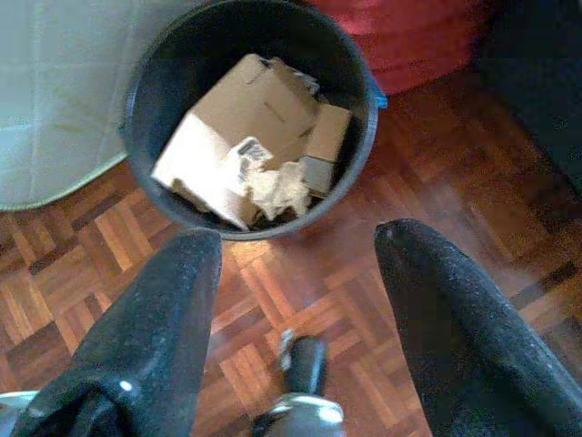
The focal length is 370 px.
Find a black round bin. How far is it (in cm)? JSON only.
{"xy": [158, 81], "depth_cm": 49.5}
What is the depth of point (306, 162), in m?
0.492
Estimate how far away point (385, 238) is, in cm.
9.5
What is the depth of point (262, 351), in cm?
66.3
